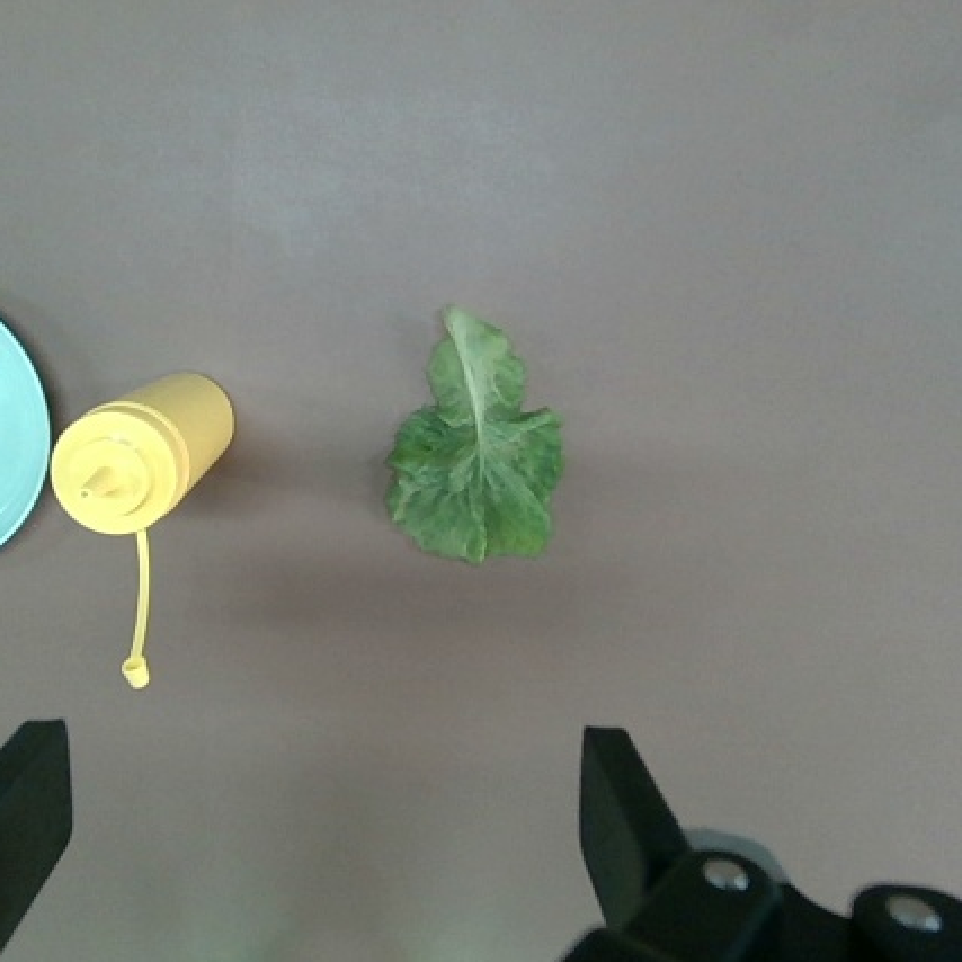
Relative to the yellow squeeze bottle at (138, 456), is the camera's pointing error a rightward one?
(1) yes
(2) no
1
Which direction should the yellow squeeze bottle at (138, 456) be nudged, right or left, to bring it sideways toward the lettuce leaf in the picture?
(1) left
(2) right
2
